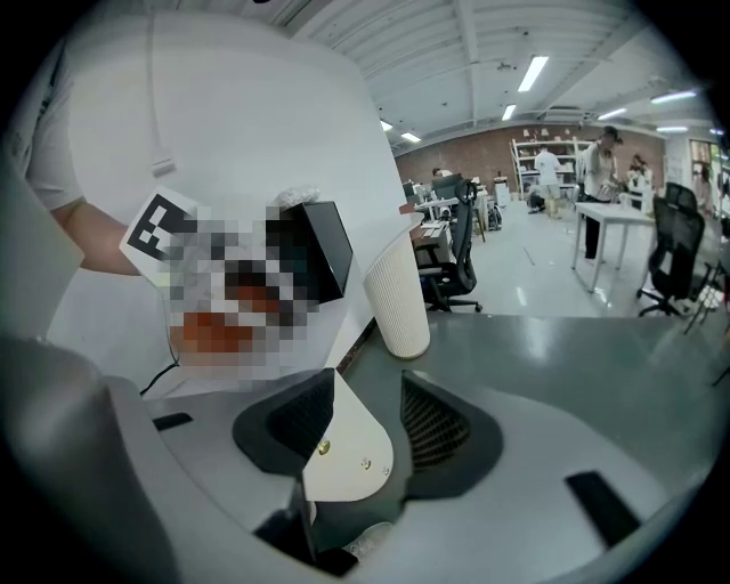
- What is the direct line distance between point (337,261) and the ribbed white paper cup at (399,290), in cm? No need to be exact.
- My estimate is 52 centimetres.
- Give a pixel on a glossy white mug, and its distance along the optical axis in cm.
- No glossy white mug in view, so I can't say.
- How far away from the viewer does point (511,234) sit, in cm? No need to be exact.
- Maybe 247 centimetres.
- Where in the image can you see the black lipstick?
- I can't tell, because I don't see any black lipstick.
